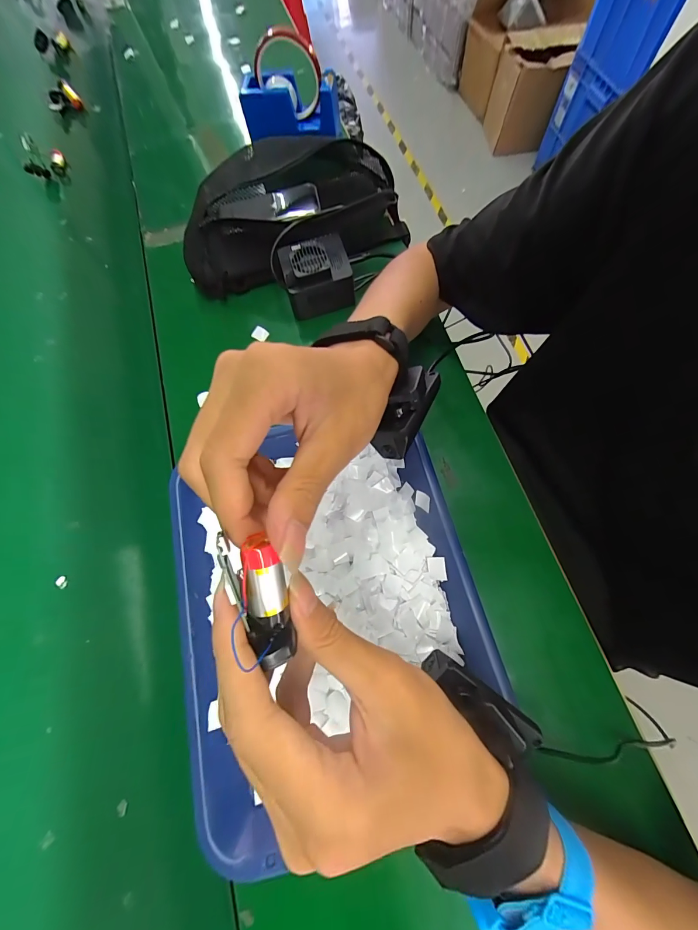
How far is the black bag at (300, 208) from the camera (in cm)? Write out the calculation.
Endpoints: (182, 242), (393, 177)
Actual size ≈ 27.9 cm
Size in pixels = √((393 − 182)² + (242 − 177)²) = 221 px
Focal length ≈ 340 px
Depth = focal length × actual size ÷ size in pixels = 340 × 27.9 ÷ 221 = 42.9 cm
